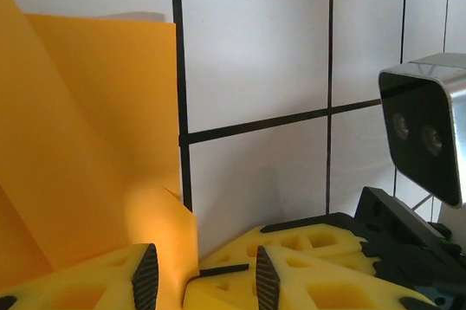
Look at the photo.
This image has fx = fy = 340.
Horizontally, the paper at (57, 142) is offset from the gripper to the left.
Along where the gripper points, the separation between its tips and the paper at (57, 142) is 0.012 meters.
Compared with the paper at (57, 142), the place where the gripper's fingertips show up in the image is lower.
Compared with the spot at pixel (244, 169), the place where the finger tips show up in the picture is lower.
